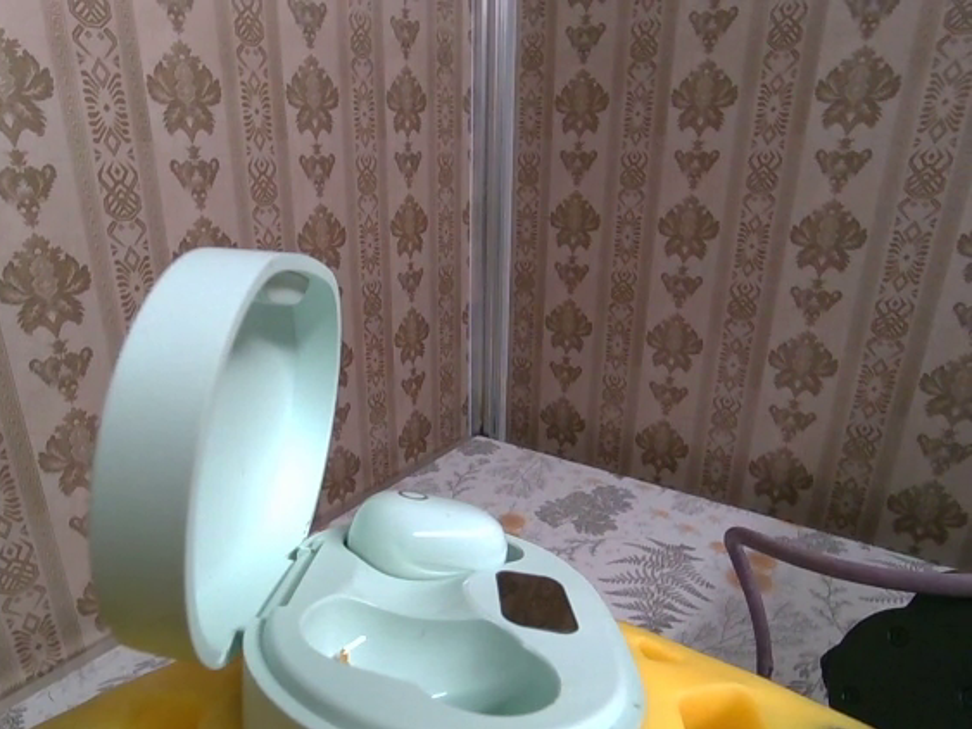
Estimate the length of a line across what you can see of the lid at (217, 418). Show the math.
Real span ≈ 4.3 cm
Opposite edges: (168, 655), (253, 251)
Span in the image = sqrt((253 - 168)^2 + (655 - 251)^2) = 413 px
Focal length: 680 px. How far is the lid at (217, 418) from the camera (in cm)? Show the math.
Depth = focal length * real span / span in the image = 680 * 4.3 / 413 = 7.1 cm
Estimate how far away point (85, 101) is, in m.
0.491
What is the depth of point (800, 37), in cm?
64.1
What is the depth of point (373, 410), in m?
0.825
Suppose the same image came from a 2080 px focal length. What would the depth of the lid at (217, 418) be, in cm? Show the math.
Depth = focal length * real span / span in the image = 2080 * 4.3 / 413 = 21.7 cm
